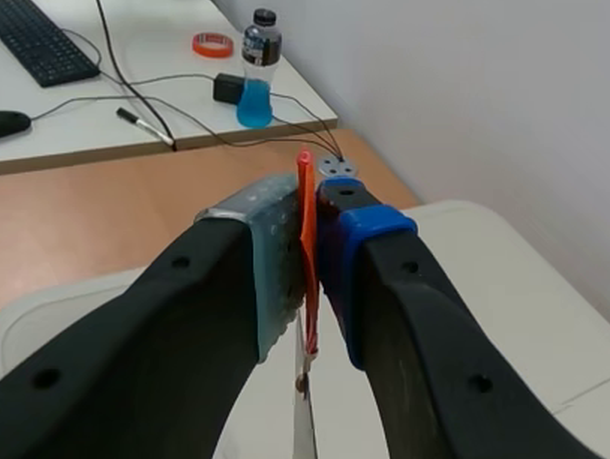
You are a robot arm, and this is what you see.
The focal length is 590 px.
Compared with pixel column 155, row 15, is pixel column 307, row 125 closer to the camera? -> yes
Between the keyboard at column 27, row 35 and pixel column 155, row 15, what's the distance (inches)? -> That's roughly 11.9 inches.
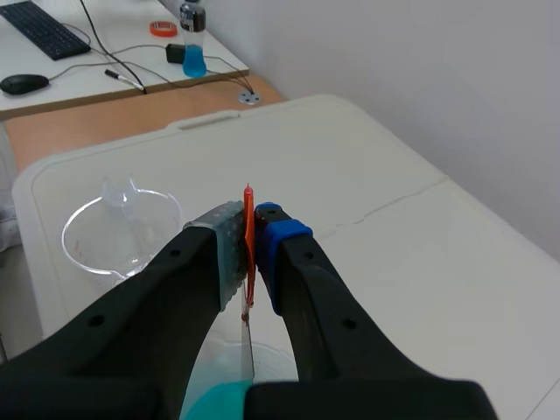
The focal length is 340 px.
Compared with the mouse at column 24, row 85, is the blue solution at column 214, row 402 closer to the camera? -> yes
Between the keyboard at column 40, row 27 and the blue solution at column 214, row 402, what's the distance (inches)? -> That's roughly 49.8 inches.
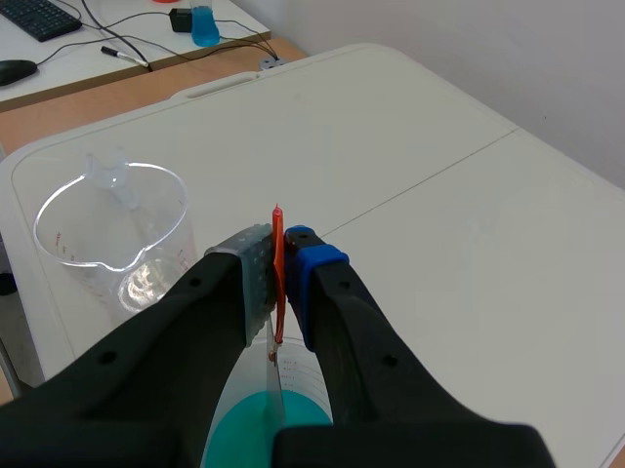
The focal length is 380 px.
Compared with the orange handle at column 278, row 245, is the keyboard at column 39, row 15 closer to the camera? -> no
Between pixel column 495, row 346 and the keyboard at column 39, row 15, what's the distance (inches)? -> That's roughly 49.2 inches.
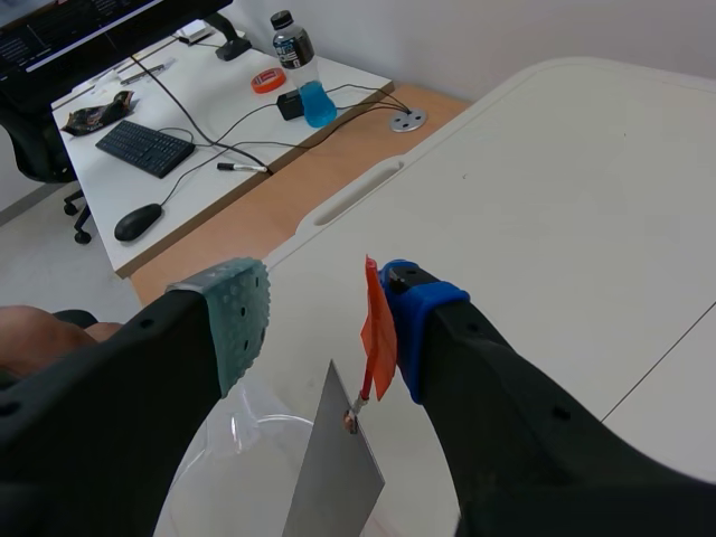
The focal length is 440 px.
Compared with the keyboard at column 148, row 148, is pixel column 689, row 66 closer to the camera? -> yes
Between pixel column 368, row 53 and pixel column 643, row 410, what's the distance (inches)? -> That's roughly 37.0 inches.
